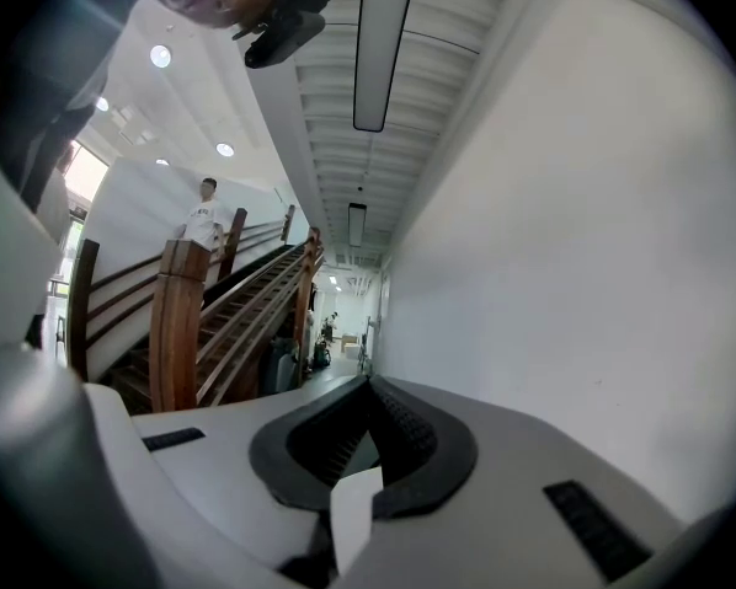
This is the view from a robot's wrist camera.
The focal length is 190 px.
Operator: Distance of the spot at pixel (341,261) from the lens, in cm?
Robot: 409.9
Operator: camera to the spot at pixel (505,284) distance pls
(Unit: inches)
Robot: 21.9
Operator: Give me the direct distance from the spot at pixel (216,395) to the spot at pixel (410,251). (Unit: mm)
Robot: 2242
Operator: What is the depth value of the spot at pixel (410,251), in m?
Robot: 1.916
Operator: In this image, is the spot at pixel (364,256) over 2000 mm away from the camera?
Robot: Yes
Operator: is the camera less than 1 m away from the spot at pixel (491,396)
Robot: Yes
